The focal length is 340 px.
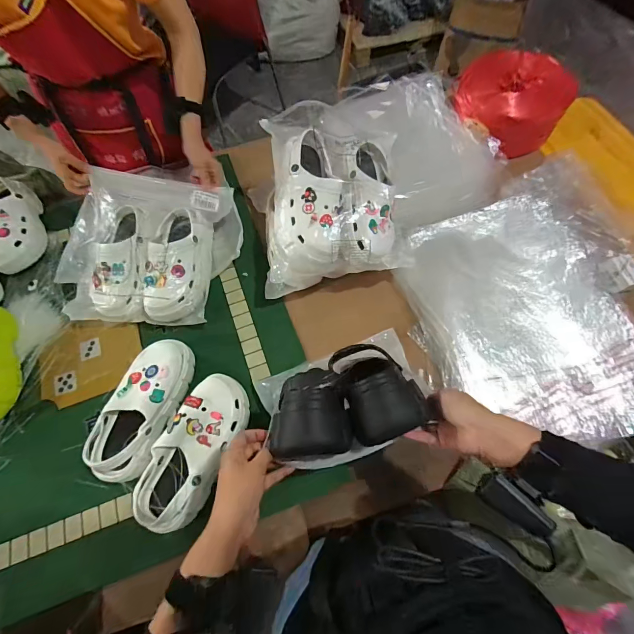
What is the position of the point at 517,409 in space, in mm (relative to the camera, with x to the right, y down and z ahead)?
(352, 162, 589)

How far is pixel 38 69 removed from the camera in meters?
0.63

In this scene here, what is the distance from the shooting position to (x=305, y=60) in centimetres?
180.8

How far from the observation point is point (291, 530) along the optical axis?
0.57 meters

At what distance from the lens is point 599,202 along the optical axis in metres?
0.78

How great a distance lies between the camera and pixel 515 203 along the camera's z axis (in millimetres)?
729

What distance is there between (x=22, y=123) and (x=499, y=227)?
3.273ft

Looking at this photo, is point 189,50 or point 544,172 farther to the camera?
point 544,172

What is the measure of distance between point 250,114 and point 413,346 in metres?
1.75

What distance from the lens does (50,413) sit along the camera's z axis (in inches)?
26.68

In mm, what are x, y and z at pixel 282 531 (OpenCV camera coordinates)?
(-59, 364, 571)

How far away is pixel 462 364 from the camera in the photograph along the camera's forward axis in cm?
63.4

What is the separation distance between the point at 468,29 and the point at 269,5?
970mm

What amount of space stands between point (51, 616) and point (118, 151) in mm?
955

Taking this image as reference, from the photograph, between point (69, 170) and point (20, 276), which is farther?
point (20, 276)

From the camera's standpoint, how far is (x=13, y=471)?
636mm

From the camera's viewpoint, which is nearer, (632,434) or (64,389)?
(632,434)

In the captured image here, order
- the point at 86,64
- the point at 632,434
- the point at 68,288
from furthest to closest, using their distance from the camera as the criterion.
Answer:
the point at 68,288 > the point at 86,64 > the point at 632,434

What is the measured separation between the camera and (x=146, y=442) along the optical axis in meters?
0.57

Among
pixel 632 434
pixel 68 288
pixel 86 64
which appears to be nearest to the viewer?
pixel 632 434

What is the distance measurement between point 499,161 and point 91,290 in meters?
0.94

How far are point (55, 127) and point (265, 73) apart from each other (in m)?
1.43

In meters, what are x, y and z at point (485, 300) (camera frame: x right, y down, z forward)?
(0.337, -0.034, 0.674)
